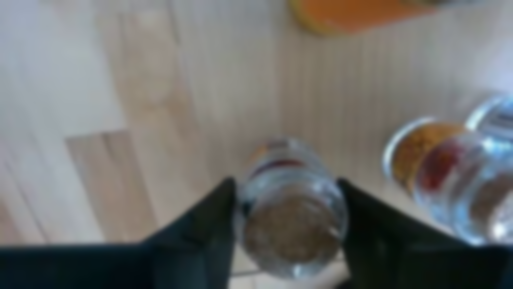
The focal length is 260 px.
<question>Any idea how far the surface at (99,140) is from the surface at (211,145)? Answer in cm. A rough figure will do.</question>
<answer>Roughly 7cm.</answer>
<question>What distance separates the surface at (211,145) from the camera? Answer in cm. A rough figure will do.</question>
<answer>I'd say 18cm.</answer>
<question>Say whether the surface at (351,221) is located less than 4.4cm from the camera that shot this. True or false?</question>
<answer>False</answer>
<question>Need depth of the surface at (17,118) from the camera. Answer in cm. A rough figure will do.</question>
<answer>Looks like 17cm.</answer>
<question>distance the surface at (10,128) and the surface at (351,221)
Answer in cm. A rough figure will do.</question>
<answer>Roughly 21cm in a straight line.</answer>
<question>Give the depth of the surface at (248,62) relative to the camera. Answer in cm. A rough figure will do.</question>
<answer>About 16cm.</answer>
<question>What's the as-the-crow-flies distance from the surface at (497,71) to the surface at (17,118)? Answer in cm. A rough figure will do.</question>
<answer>They're about 31cm apart.</answer>
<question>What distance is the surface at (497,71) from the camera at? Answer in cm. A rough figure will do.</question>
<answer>That's 17cm.</answer>
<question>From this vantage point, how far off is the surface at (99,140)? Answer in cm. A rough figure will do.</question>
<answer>17cm or so.</answer>
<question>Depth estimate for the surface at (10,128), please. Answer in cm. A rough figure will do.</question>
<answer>Looks like 17cm.</answer>
